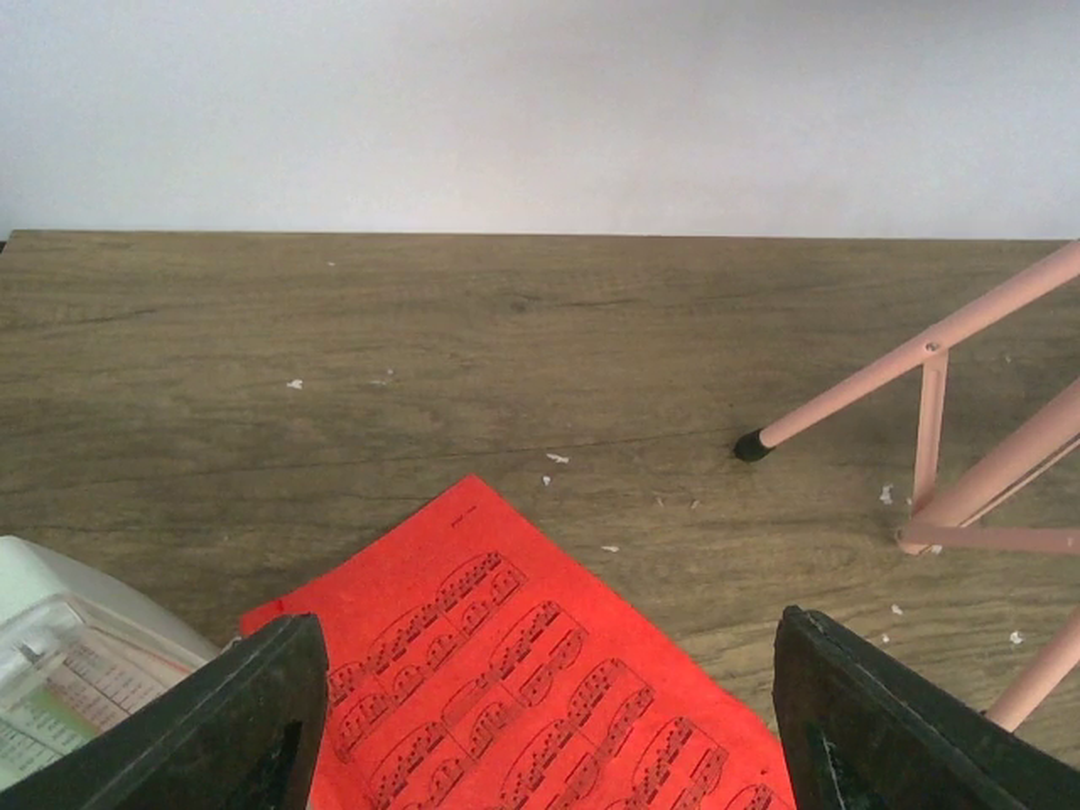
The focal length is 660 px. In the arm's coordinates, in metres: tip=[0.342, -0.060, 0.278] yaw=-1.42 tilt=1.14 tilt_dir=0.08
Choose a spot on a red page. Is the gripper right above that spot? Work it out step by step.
Red page: at (496, 682)
Going straight down, the gripper lands: below the image
Gap right in the image ≈ 0.010 m
Gap up in the image ≈ 0.078 m
Image right, in the arm's axes = (cos(yaw), sin(yaw)) = (cos(-1.42), sin(-1.42)) = (0.150, -0.989)
Image up, in the arm's axes = (-sin(yaw), cos(yaw)) = (0.989, 0.150)
Move = gap right × image right + gap up × image up = 0.010 × (0.150, -0.989) + 0.078 × (0.989, 0.150) = (0.079, 0.002) m
New position = tip + move = (0.342, -0.060) + (0.079, 0.002) = (0.421, -0.058) m
Length of the move = √(0.079² + 0.002²) = 0.079 m
Lined up (within 0.02 m)? 0.079 ≥ 0.02, so no
